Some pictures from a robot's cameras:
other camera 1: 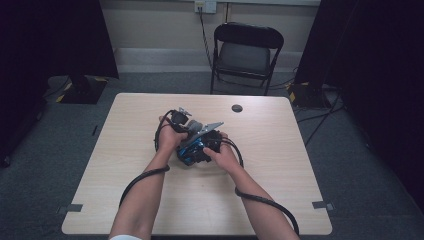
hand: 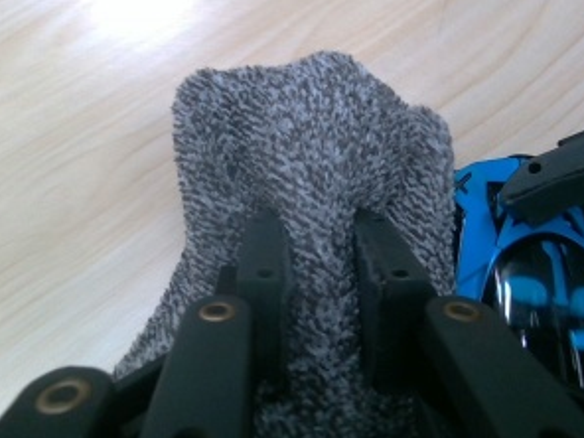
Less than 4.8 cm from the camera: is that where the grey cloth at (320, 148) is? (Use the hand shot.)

no

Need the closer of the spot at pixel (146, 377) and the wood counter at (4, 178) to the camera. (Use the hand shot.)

spot at pixel (146, 377)

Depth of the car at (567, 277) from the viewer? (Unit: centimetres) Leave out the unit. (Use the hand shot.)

12.0

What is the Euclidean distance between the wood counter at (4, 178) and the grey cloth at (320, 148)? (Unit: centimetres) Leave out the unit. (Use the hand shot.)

12.3

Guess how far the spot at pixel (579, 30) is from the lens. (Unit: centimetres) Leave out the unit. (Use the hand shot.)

18.8

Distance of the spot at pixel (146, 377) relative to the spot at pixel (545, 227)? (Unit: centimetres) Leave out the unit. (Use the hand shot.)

11.7

